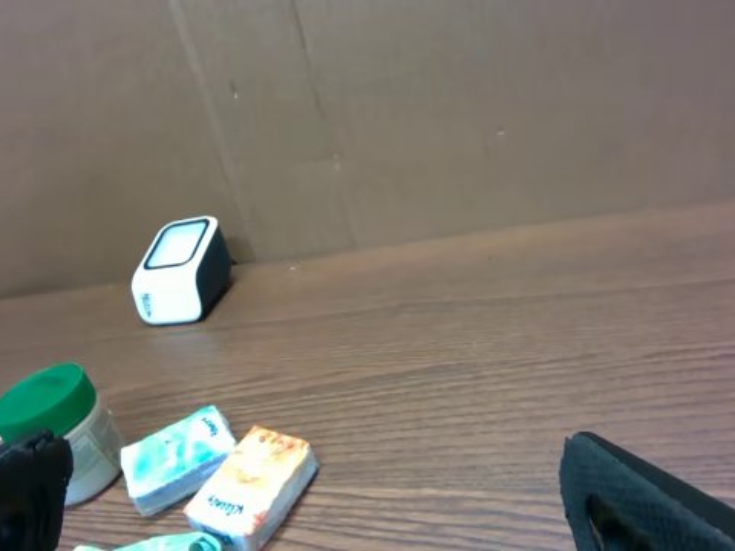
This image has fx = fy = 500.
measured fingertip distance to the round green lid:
31.5 centimeters
